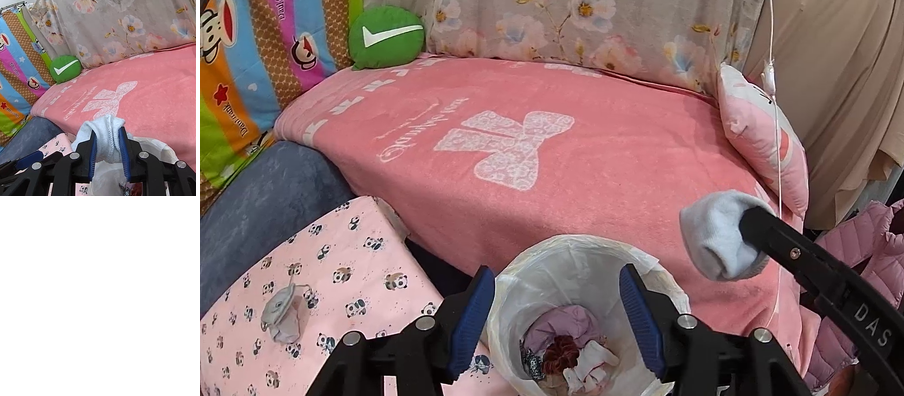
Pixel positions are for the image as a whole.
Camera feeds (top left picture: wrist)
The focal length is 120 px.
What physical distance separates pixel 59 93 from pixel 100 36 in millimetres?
583

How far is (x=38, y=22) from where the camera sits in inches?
40.21

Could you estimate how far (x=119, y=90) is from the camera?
0.599m

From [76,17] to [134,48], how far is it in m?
0.557

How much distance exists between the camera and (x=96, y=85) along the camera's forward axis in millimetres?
797

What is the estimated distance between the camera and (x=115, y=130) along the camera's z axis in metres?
0.121

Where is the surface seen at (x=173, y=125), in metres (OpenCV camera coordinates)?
(0.208, 0.075, 0.297)

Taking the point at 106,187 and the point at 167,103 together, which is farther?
the point at 167,103

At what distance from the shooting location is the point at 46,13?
93.3 cm

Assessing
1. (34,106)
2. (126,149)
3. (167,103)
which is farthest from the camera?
(34,106)

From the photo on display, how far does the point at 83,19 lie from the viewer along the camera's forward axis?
0.875 m

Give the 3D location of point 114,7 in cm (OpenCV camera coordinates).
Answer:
(9.9, -62.2, 68.9)

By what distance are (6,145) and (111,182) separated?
1.071 m

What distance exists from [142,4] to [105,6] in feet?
0.866

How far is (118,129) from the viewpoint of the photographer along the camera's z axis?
0.121m

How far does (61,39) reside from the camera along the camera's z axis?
45.29 inches

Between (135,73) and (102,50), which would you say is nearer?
(135,73)
